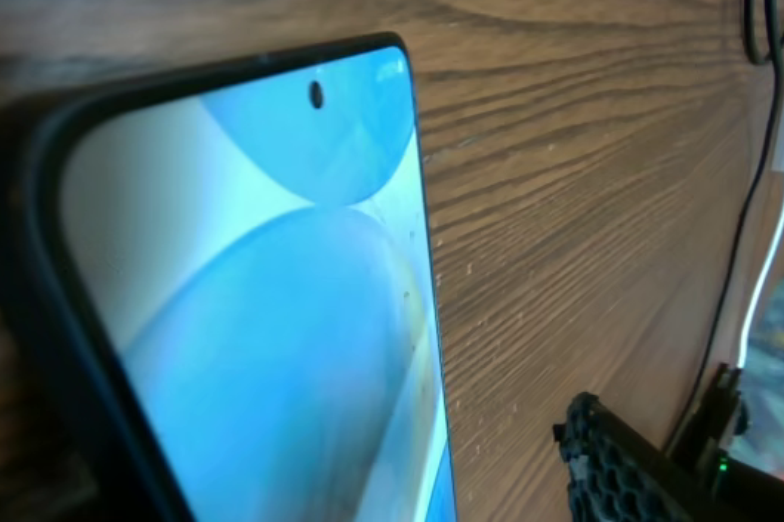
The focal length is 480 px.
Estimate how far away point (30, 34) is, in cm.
5.6
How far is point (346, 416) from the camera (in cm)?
9.1
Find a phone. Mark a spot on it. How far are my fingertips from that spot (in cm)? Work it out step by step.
Where the fingertips would meet: pixel (406, 426), depth ≈ 9.5 cm
Phone: pixel (191, 203), depth ≈ 6.0 cm
Ahead = object depth - fingertip depth = 6.0 - 9.5 = -3.5 cm
Right of the fingertips ≈ -2.6 cm
Down from the fingertips ≈ -4.0 cm
Total distance = √(ahead² + right² + down²) = √((-3.5)² + (-2.6)² + (-4.0)²) = 5.9 cm
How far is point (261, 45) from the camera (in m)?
0.076
